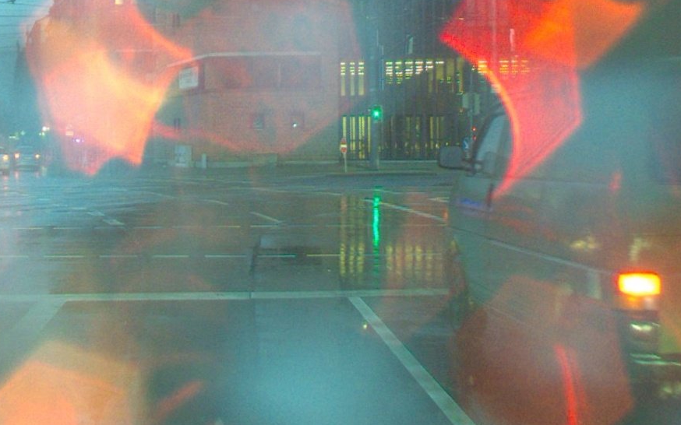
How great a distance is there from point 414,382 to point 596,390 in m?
1.69

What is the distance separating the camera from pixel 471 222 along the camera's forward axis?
6.35m

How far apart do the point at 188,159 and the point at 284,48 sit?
32.0 ft

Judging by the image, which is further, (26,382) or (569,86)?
(26,382)

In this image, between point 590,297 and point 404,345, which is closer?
point 590,297

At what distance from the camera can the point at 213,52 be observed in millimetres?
74620

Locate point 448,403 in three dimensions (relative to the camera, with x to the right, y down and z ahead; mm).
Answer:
(617, 1045, 7382)

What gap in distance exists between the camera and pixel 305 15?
7479cm

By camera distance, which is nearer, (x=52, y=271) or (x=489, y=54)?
(x=52, y=271)

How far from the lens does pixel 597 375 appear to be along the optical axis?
6.25 meters

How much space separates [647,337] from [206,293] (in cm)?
678

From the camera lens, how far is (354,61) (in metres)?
75.1

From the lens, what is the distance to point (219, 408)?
23.7ft

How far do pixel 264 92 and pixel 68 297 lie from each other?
208 ft

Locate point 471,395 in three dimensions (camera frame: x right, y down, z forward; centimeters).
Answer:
(63, 85, 627)

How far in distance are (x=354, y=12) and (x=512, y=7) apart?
2512 centimetres

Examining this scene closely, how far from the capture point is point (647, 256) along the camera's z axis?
6263mm

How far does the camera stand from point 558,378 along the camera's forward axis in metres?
6.27

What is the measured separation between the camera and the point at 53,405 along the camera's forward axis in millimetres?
7152

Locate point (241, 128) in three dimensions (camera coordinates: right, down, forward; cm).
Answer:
(-594, -476, 7498)

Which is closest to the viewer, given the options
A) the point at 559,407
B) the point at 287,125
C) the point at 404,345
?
the point at 559,407

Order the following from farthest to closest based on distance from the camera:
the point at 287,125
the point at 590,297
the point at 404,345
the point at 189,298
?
the point at 287,125
the point at 189,298
the point at 404,345
the point at 590,297

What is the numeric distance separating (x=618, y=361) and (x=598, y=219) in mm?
661
